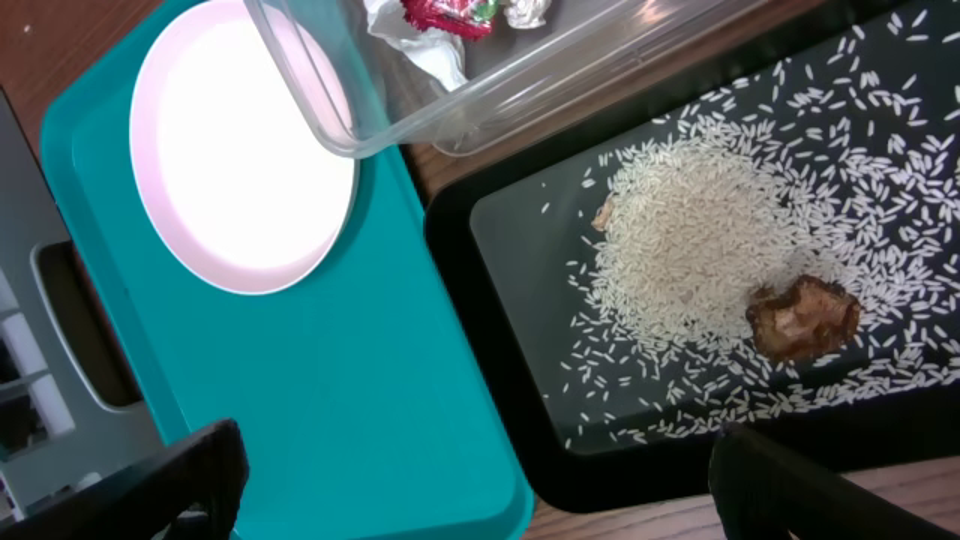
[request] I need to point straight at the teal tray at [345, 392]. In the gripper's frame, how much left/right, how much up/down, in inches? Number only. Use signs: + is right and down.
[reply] -4, 6
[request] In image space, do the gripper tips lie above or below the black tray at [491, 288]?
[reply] Below
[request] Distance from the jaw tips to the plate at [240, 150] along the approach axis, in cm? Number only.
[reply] 26
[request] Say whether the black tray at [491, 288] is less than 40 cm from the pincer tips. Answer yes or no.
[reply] Yes
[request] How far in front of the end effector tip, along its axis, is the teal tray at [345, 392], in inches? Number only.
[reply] 8
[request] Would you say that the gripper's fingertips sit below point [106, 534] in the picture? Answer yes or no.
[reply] No
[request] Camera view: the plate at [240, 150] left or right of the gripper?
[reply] left
